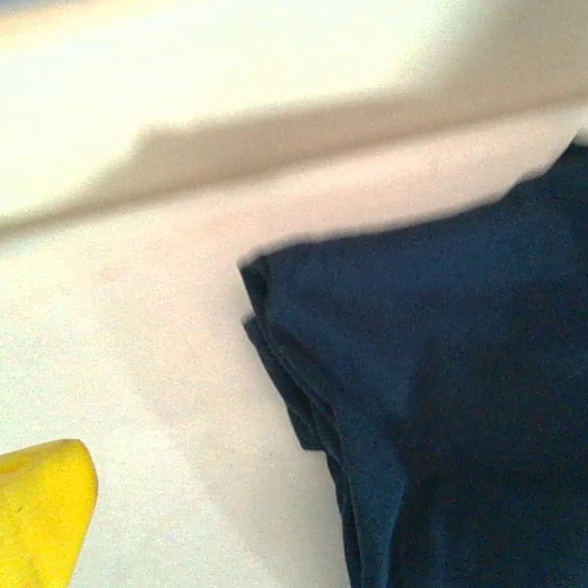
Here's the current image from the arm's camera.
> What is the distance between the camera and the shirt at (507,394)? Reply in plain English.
Somewhere near 9.3 in.
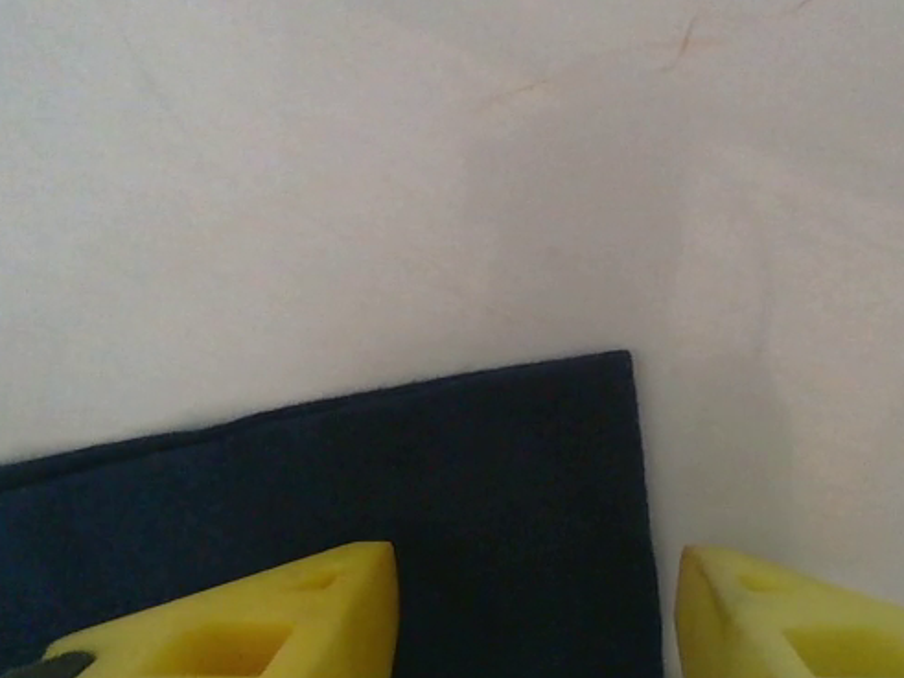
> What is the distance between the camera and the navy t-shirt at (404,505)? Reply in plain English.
Somewhere near 3.9 in.
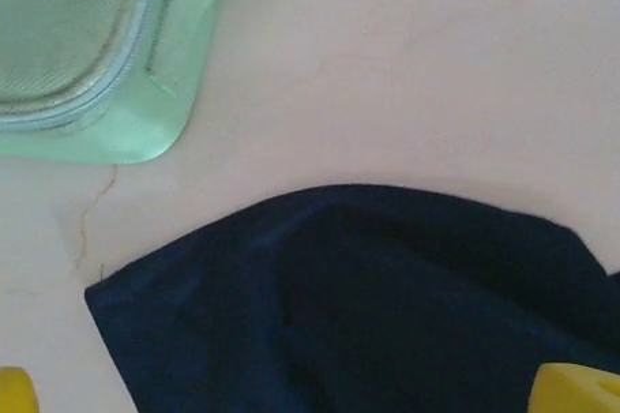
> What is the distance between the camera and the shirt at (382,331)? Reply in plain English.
Somewhere near 9.6 in.
